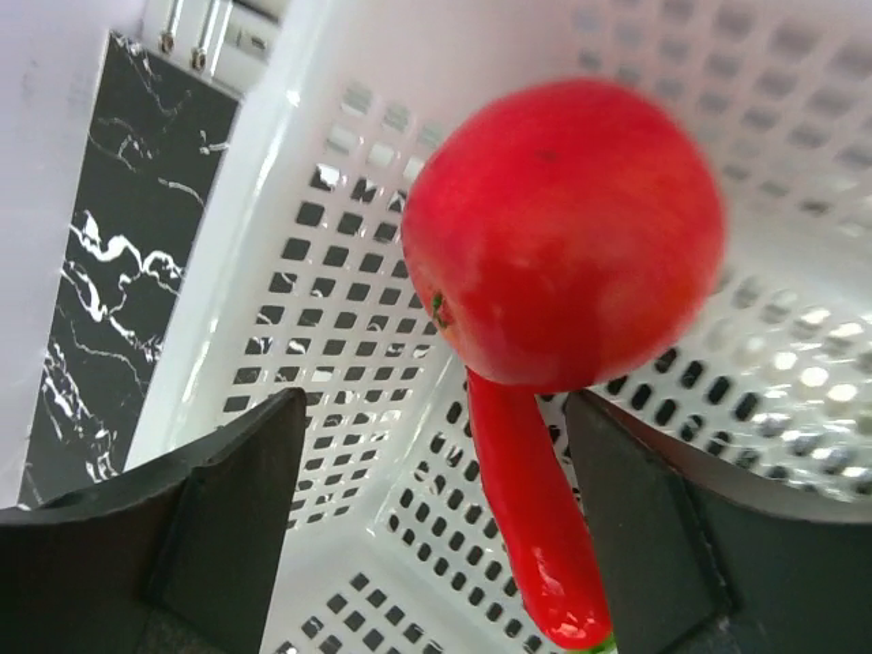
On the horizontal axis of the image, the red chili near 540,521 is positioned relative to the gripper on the right.
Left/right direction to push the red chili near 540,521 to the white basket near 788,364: right.
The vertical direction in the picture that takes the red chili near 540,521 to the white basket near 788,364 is up.
